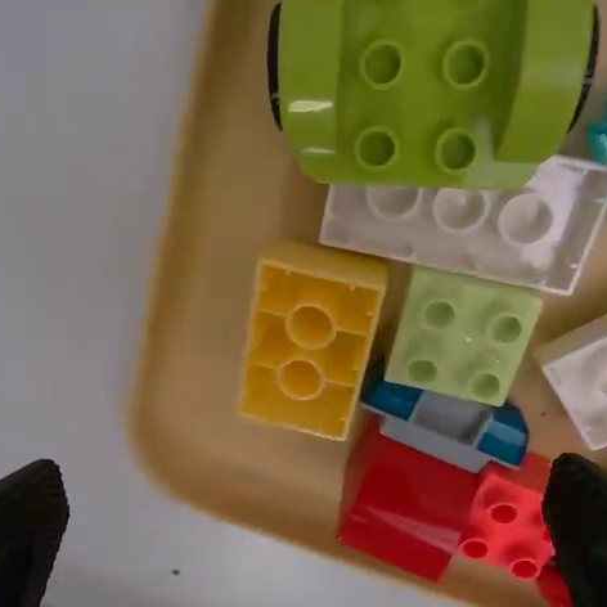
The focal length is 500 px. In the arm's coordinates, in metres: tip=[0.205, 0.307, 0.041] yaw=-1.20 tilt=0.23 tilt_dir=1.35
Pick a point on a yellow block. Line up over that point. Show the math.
Yellow block: at (313, 340)
Going straight down, the gripper lands at: (340, 368)
Offset right in the image ≈ -0.007 m
Offset up in the image ≈ 0.009 m
Image right, in the arm's axes = (cos(yaw), sin(yaw)) = (cos(-1.20), sin(-1.20)) = (0.362, -0.932)
Image up, in the arm's axes = (-sin(yaw), cos(yaw)) = (0.932, 0.362)
Move = offset right × image right + offset up × image up = -0.007 × (0.362, -0.932) + 0.009 × (0.932, 0.362) = (0.006, 0.010) m
New position = tip + move = (0.205, 0.307) + (0.006, 0.010) = (0.211, 0.317) m
Length of the move = √(0.006² + 0.010²) = 0.012 m
Lined up before moving (within 0.02 m)? 0.012 < 0.02, so yes
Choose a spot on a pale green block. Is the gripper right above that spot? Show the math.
Pale green block: at (466, 335)
Going straight down, the gripper lands at: (340, 368)
Offset right in the image ≈ 0.033 m
Offset up in the image ≈ 0.012 m
Image right, in the arm's axes = (cos(yaw), sin(yaw)) = (cos(-1.20), sin(-1.20)) = (0.362, -0.932)
Image up, in the arm's axes = (-sin(yaw), cos(yaw)) = (0.932, 0.362)
Move = offset right × image right + offset up × image up = 0.033 × (0.362, -0.932) + 0.012 × (0.932, 0.362) = (0.023, -0.026) m
New position = tip + move = (0.205, 0.307) + (0.023, -0.026) = (0.228, 0.281) m
Length of the move = √(0.023² + (-0.026)²) = 0.035 m
Lined up (within 0.02 m)? 0.035 ≥ 0.02, so no
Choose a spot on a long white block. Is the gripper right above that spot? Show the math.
Long white block: at (468, 223)
Going straight down, the gripper lands at: (340, 368)
Offset right in the image ≈ 0.032 m
Offset up in the image ≈ 0.041 m
Image right, in the arm's axes = (cos(yaw), sin(yaw)) = (cos(-1.20), sin(-1.20)) = (0.362, -0.932)
Image up, in the arm's axes = (-sin(yaw), cos(yaw)) = (0.932, 0.362)
Move = offset right × image right + offset up × image up = 0.032 × (0.362, -0.932) + 0.041 × (0.932, 0.362) = (0.050, -0.015) m
New position = tip + move = (0.205, 0.307) + (0.050, -0.015) = (0.255, 0.292) m
Length of the move = √(0.050² + (-0.015)²) = 0.052 m
Lined up (within 0.02 m)? 0.052 ≥ 0.02, so no
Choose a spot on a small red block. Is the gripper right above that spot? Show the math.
Small red block: at (508, 520)
Going straight down, the gripper lands at: (340, 368)
Offset right in the image ≈ 0.052 m
Offset up in the image ≈ -0.050 m
Image right, in the arm's axes = (cos(yaw), sin(yaw)) = (cos(-1.20), sin(-1.20)) = (0.362, -0.932)
Image up, in the arm's axes = (-sin(yaw), cos(yaw)) = (0.932, 0.362)
Move = offset right × image right + offset up × image up = 0.052 × (0.362, -0.932) + (-0.050) × (0.932, 0.362) = (-0.028, -0.067) m
New position = tip + move = (0.205, 0.307) + (-0.028, -0.067) = (0.177, 0.240) m
Length of the move = √((-0.028)² + (-0.067)²) = 0.073 m
Lined up (within 0.02 m)? 0.073 ≥ 0.02, so no
